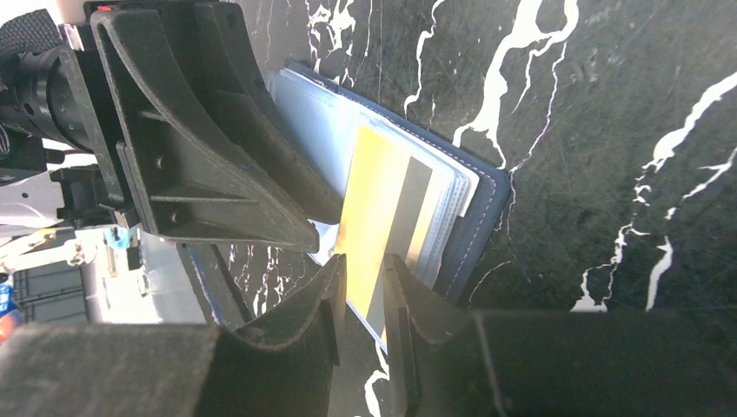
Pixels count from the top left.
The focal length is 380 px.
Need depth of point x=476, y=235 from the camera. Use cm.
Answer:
13.2 centimetres.
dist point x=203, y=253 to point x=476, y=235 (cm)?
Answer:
42.7 centimetres.
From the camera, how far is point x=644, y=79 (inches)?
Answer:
3.6 inches.
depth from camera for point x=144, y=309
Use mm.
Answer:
998 millimetres.
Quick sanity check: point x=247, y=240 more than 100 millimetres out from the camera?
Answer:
Yes.
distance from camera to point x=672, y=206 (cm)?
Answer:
9.1 centimetres.
